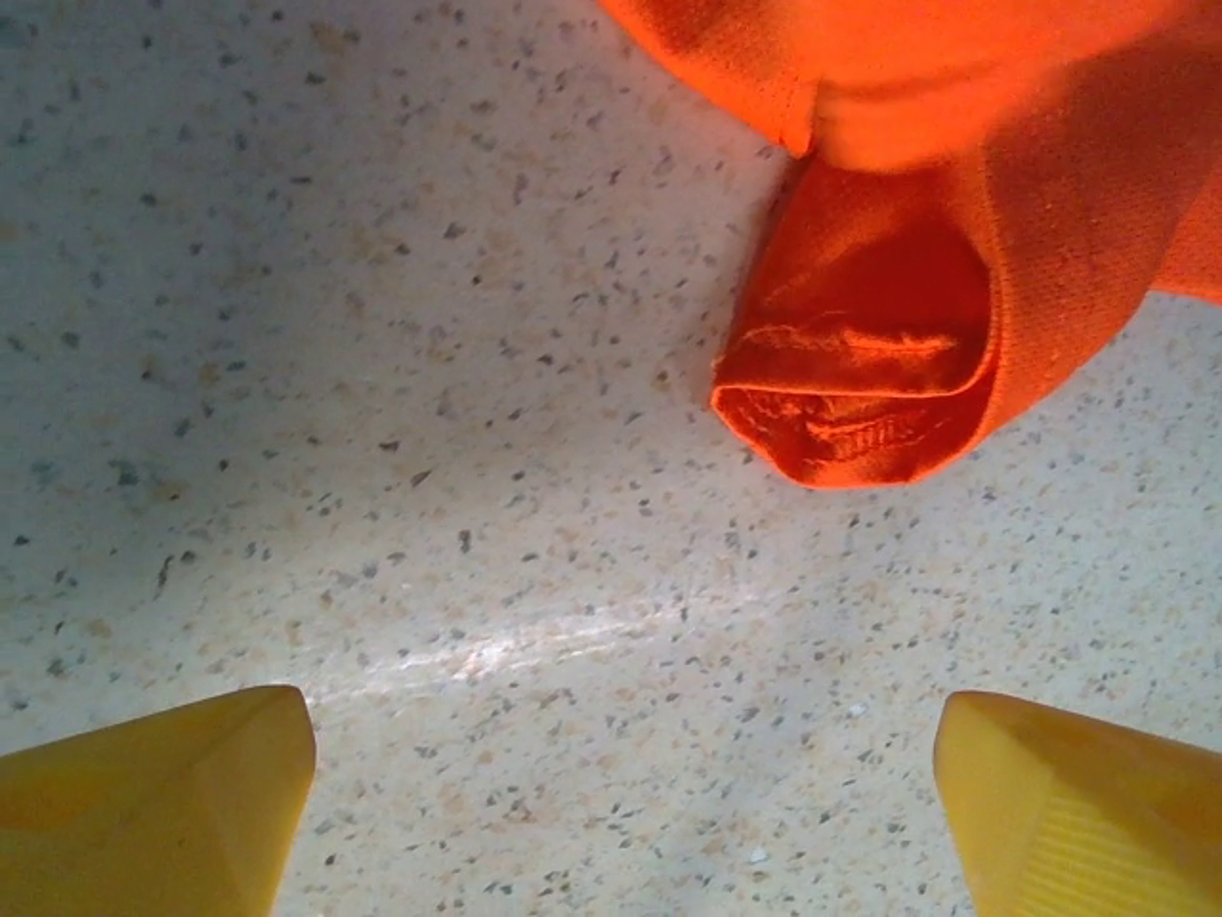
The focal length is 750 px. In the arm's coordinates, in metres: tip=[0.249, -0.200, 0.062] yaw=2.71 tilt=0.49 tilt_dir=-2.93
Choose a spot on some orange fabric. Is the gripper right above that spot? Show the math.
Orange fabric: at (1024, 180)
Going straight down, the gripper lands at: (517, 593)
Error right in the picture ≈ 0.075 m
Error up in the picture ≈ 0.072 m
Picture right, in the arm's axes = (cos(yaw), sin(yaw)) = (cos(2.71), sin(2.71)) = (-0.908, 0.418)
Picture up, in the arm's axes = (-sin(yaw), cos(yaw)) = (-0.418, -0.908)
Move = error right · picture right + error up · picture up = 0.075 · (-0.908, 0.418) + 0.072 · (-0.418, -0.908) = (-0.098, -0.034) m
New position = tip + move = (0.249, -0.200) + (-0.098, -0.034) = (0.151, -0.234) m
Length of the move = √((-0.098)² + (-0.034)²) = 0.104 m
Lined up (within 0.02 m)? 0.104 ≥ 0.02, so no
